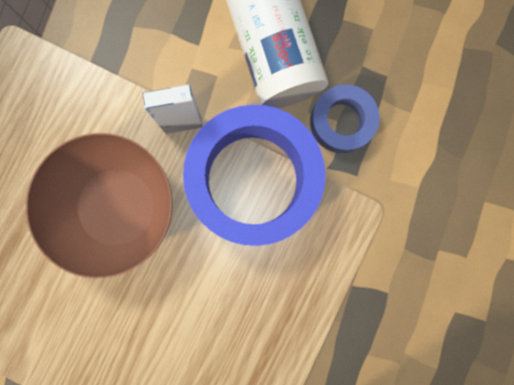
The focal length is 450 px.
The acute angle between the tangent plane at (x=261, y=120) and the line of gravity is 90 deg.
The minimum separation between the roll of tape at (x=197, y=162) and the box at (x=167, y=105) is 1.0 cm.
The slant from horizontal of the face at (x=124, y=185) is 0 deg.
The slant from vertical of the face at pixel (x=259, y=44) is 51 deg.
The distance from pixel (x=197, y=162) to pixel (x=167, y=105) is 5.3 cm.
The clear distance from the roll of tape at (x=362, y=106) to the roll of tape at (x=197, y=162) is 1.2 cm.
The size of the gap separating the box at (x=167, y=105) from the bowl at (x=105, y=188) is 2.1 cm.
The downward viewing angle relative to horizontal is 85 deg.
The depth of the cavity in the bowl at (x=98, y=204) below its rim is 4.5 cm.
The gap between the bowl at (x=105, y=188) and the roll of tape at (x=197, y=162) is 1.0 cm.
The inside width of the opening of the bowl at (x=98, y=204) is 10.7 cm.
